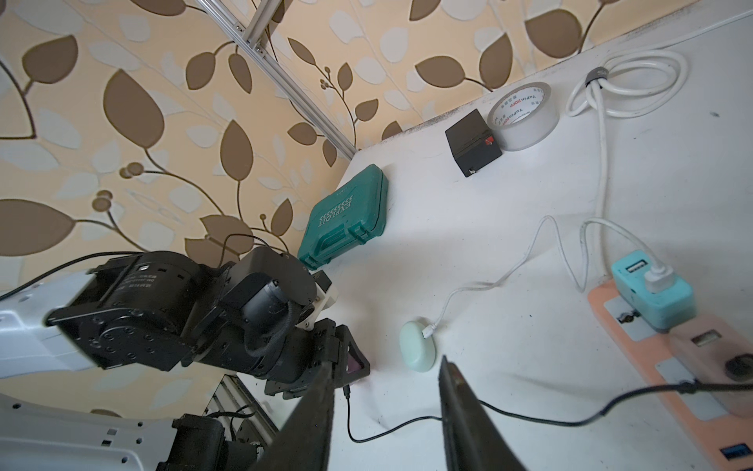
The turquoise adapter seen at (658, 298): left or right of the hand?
I'd say right.
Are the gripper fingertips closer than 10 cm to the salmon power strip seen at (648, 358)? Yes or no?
no
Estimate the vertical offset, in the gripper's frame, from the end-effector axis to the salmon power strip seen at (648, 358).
Move the gripper 8.3 cm down.
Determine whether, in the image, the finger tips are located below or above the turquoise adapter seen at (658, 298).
The finger tips appear below the turquoise adapter seen at (658, 298) in the image.
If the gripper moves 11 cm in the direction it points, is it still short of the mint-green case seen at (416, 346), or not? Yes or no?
yes
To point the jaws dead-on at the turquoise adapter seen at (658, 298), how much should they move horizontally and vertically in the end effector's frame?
It's 19.0 cm right and 3.3 cm down.
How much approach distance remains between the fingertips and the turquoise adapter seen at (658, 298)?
Close to 8.3 cm.
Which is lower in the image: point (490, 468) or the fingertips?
In the image, point (490, 468) appears lower than the fingertips.
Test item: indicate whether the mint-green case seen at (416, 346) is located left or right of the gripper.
From what I can see, right.
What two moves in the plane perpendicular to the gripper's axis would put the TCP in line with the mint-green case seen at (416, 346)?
It's 4.1 cm right and 18.4 cm down in the gripper's frame.
